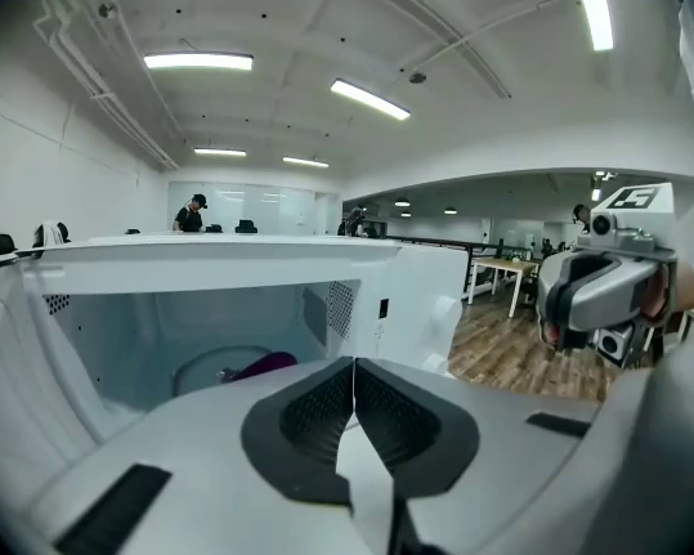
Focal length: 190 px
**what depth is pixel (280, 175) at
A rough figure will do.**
4.9m

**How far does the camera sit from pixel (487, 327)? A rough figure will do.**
2.0m

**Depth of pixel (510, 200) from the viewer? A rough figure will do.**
3.0m

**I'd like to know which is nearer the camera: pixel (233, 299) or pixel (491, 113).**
pixel (233, 299)

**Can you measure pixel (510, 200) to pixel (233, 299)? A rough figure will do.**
4.7m

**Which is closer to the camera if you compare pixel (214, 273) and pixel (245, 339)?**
pixel (214, 273)

